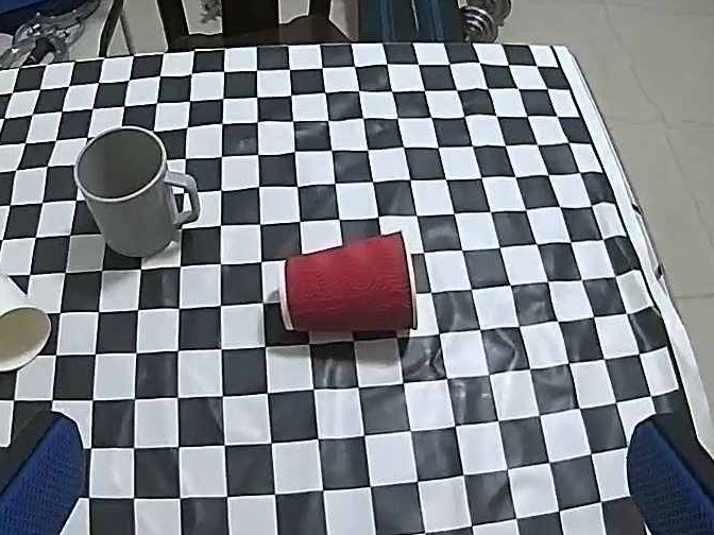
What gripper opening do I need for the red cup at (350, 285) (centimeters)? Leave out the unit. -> 11.3
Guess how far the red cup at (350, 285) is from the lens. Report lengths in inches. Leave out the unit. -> 20.9
